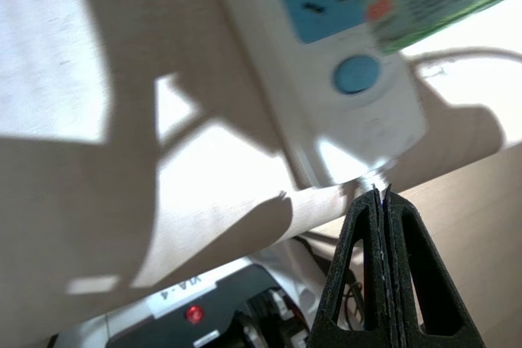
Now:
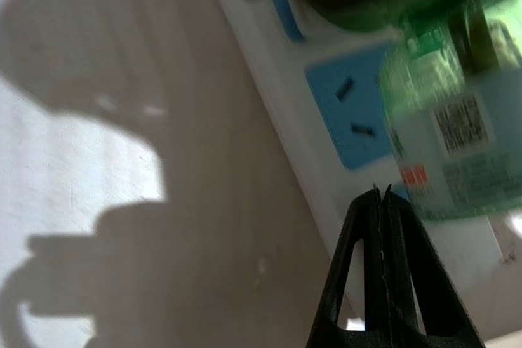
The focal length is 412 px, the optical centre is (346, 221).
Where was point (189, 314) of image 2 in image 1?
[138, 175]
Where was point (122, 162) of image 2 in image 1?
[30, 25]
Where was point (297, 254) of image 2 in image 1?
[230, 112]
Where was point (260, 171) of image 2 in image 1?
[180, 31]
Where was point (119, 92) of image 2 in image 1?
out of view
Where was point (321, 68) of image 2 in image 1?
out of view
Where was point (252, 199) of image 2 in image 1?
[178, 60]
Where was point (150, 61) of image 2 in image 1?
out of view
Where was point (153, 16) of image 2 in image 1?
out of view
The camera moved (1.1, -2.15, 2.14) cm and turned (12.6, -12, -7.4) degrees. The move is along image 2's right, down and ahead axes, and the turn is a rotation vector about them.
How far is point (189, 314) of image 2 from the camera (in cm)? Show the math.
Match in image 1: (138, 175)
Lens distortion: small
Corrected for the turn = (138, 175) rotated by (-12.6, 12, 7.4) degrees = (239, 247)
Disparity in y = 247 - 314 = -67 px
Pixels from centre = 247 - 221 = 26 px
Depth = (focal length * move down - pixels from centre * move ahead) / disparity = (412 * (-2.15) - 26 * 2.14) / (-67) = (-885.8 - 55.64) / (-67) = -941.44 / (-67) = 14.1 cm
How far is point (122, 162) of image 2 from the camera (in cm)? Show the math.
Match in image 1: (30, 25)
Lens distortion: too large to triangulate
Estimated depth: about 13.1 cm
